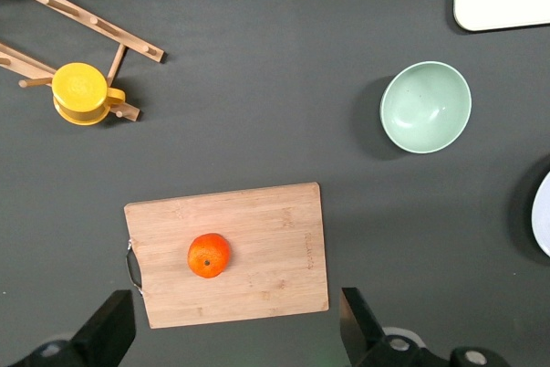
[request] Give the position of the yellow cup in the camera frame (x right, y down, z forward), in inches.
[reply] (-9.1, -4.2, 18.2)
